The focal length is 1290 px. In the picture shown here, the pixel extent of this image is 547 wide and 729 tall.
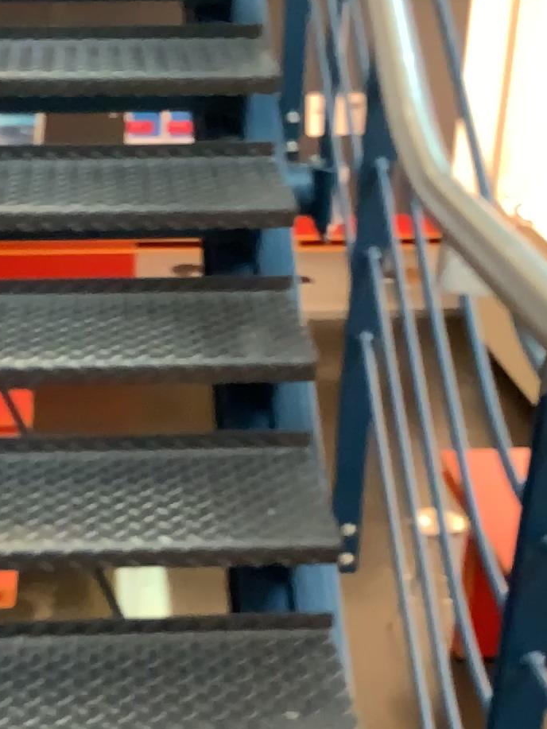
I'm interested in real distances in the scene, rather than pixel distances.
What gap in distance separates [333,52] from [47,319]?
819mm

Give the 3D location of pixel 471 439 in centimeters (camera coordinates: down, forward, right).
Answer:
(8, 143, 21)

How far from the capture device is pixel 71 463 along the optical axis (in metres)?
2.07

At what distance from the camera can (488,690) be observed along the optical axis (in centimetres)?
132

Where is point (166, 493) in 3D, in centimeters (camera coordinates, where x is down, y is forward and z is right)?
(20, 201, -17)

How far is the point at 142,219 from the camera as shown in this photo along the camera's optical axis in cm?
229

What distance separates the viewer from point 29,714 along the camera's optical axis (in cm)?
175

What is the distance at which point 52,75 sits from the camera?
2637mm

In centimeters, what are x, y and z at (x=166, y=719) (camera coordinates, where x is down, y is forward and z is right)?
(50, 177, -15)

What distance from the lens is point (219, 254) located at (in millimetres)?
2327

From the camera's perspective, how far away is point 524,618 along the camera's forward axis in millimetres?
1244

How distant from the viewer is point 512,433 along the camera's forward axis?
1.25 m

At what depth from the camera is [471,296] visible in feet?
4.73
